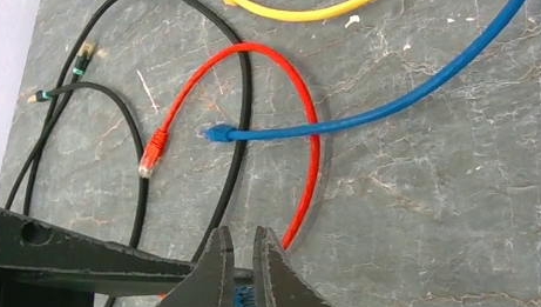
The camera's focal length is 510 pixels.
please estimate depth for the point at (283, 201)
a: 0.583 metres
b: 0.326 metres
b

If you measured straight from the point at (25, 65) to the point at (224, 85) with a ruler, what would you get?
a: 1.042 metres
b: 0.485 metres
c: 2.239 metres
b

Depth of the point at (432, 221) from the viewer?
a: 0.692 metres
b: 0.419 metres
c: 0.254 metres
c

